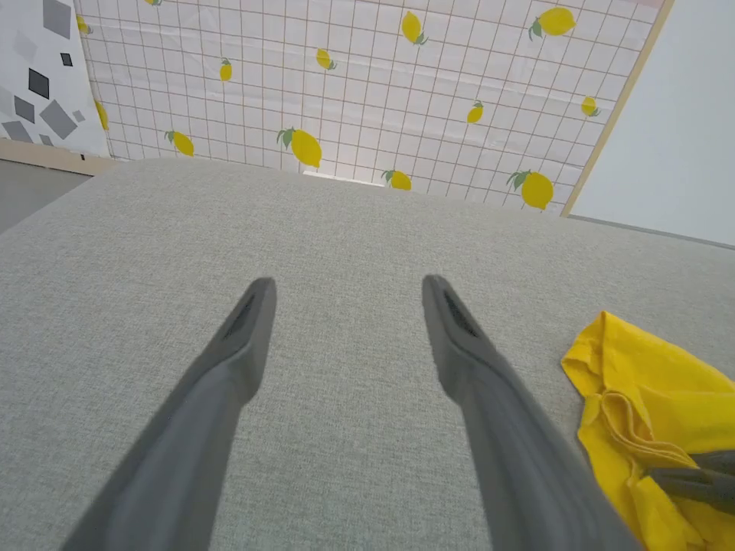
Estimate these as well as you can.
Along the camera's viewing axis, the spot at pixel <564, 84> is 31.4 in out.
Along the camera's viewing axis, the lemon-print backdrop panel at <344, 77> is 32.2 in out.
Along the camera's viewing axis, the spot at pixel <483, 399> is 2.9 in out.
Along the camera's viewing axis, the spot at pixel <170, 43> is 31.0 in out.
